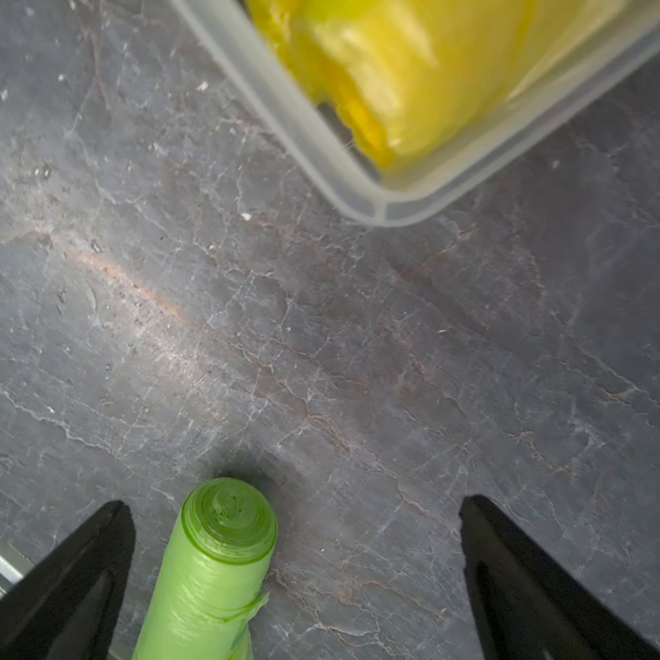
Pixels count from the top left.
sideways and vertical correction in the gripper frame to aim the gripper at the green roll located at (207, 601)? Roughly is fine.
left 4 centimetres; down 9 centimetres

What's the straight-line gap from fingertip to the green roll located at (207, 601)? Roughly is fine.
11 centimetres

